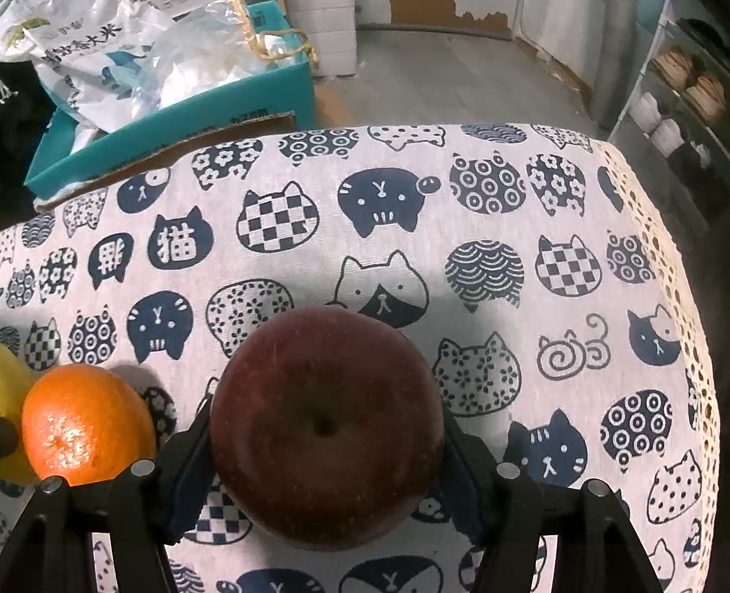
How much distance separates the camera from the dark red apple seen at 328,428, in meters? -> 0.073m
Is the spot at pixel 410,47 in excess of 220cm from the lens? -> no
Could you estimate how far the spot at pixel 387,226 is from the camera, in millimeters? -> 156mm
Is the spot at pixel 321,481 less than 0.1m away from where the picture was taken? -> yes
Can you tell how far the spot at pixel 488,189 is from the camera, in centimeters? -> 15.8cm
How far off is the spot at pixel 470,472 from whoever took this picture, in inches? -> 2.9in
